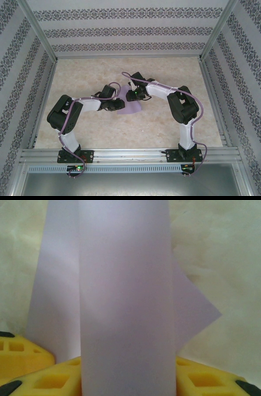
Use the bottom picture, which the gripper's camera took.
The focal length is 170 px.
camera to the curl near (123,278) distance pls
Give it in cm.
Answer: 5.7 cm
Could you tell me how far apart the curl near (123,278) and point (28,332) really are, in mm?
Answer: 124 mm
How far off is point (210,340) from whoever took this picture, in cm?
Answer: 9.9 cm
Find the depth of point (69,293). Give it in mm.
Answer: 124 mm
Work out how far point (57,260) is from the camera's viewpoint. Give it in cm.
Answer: 12.3 cm
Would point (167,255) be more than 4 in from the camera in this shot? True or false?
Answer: false
